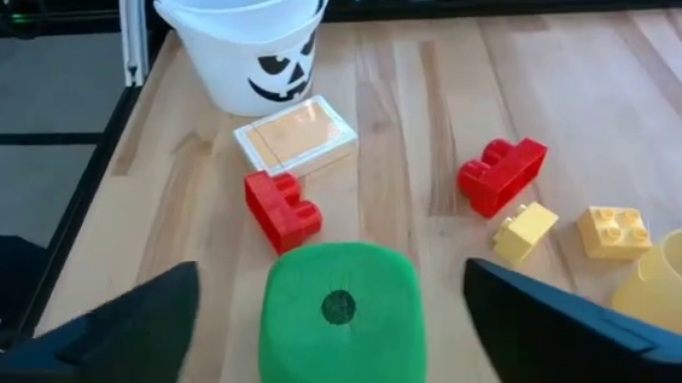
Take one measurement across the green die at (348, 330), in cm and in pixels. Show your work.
Actual span ~ 7.8 cm
Edges: (261, 330), (424, 330)
Span in the image = 424 - 261 = 163 px
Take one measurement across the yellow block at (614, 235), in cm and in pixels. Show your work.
Actual span ~ 3.6 cm
Edges: (614, 208), (614, 259)
Span in the image = 259 - 208 = 51 px
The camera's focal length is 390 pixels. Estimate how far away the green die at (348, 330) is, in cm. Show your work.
Distance from the camera = focal length * actual span / span in the image = 390 * 7.8 / 163 = 18.7 cm
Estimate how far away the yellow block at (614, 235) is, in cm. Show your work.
Distance from the camera = focal length * actual span / span in the image = 390 * 3.6 / 51 = 27.5 cm
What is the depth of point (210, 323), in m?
0.274
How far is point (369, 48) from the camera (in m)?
0.441
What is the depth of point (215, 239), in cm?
31.4
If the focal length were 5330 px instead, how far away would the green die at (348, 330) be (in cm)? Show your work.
Distance from the camera = focal length * actual span / span in the image = 5330 * 7.8 / 163 = 255.1 cm
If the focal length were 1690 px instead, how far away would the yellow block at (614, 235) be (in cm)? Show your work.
Distance from the camera = focal length * actual span / span in the image = 1690 * 3.6 / 51 = 119.3 cm
